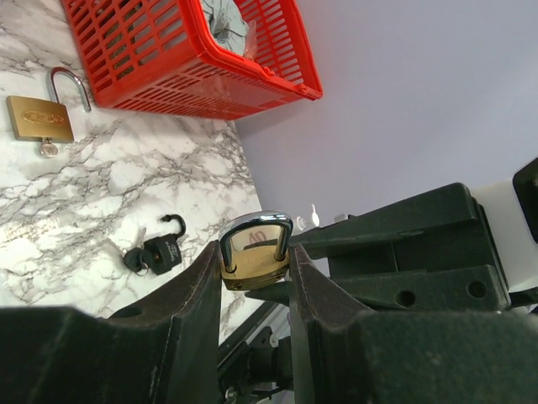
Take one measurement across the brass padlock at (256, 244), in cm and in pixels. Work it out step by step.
True size ≈ 3.2 cm
Opposite edges: (256, 213), (256, 288)
Apparent size = 288 − 213 = 75 px
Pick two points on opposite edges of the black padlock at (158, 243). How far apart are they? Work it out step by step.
True size ≈ 5.4 cm
Opposite edges: (145, 241), (178, 246)
Apparent size = √((178 − 145)² + (246 − 241)²) = 33 px
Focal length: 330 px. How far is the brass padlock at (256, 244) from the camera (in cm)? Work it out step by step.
Distance from the camera = focal length × true size ÷ apparent size = 330 × 3.2 ÷ 75 = 14.1 cm
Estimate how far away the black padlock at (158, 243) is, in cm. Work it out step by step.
Distance from the camera = focal length × true size ÷ apparent size = 330 × 5.4 ÷ 33 = 54.0 cm
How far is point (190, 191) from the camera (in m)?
0.639
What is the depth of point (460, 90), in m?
0.663
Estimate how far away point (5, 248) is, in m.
0.351
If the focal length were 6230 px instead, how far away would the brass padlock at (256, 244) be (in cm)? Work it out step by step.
Distance from the camera = focal length × true size ÷ apparent size = 6230 × 3.2 ÷ 75 = 265.8 cm
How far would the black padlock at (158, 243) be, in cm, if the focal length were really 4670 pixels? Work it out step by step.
Distance from the camera = focal length × true size ÷ apparent size = 4670 × 5.4 ÷ 33 = 764.2 cm
